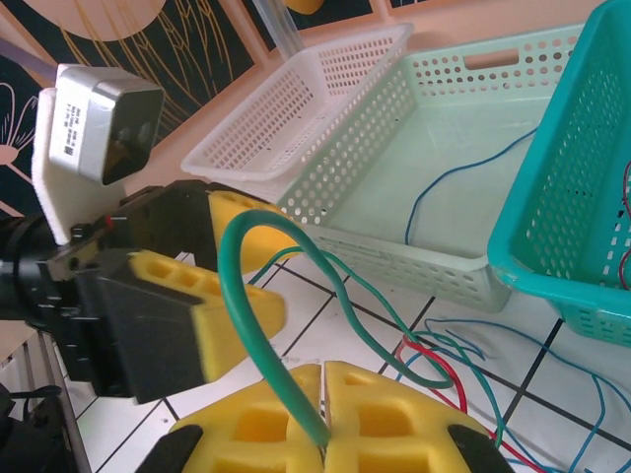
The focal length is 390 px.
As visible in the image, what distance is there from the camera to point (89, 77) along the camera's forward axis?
0.151 m

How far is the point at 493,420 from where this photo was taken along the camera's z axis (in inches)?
10.62

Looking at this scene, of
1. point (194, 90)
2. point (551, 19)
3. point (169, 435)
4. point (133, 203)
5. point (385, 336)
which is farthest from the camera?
point (194, 90)

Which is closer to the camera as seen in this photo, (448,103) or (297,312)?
(297,312)

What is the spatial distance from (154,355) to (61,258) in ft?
0.191

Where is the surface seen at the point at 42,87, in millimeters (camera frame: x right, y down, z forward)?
(-427, -241, 605)

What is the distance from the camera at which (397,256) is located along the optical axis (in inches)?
12.22

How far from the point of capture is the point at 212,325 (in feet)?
0.452

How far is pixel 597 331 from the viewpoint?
25.3 centimetres

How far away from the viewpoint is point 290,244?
0.762 ft

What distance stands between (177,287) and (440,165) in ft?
1.342

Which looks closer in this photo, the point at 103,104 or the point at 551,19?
the point at 103,104

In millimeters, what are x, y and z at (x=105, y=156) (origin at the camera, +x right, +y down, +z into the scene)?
(-87, -35, 161)

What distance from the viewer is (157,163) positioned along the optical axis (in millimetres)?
739

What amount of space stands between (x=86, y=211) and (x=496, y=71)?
493 millimetres

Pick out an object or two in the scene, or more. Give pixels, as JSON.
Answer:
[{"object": "green cable", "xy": [229, 286]}]

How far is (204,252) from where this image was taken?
242 mm

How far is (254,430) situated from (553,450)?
256mm
